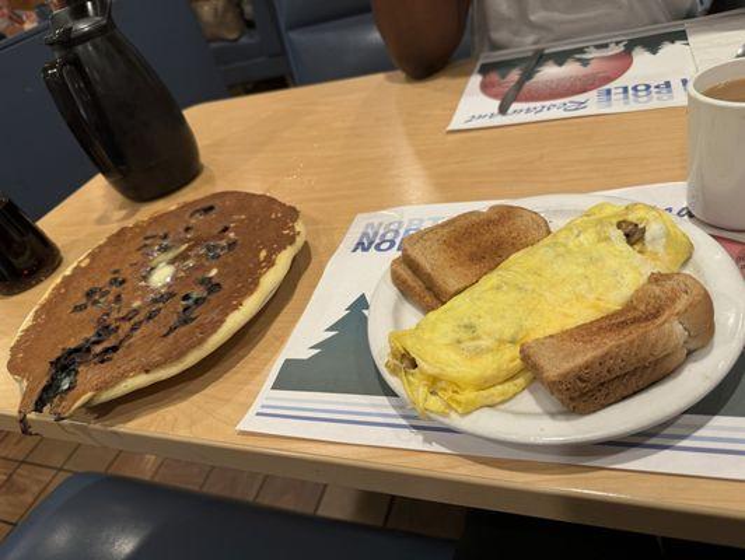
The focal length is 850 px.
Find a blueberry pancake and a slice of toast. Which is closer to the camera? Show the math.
Blueberry pancake: pixel (151, 301), depth ≈ 63.2 cm
Slice of toast: pixel (625, 345), depth ≈ 44.8 cm
Compare the depths: 44.8 < 63.2
Closer: slice of toast
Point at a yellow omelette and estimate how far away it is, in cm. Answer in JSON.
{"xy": [532, 307], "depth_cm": 48.9}
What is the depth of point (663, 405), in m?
0.435
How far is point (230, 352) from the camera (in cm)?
60.0
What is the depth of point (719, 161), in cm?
52.6
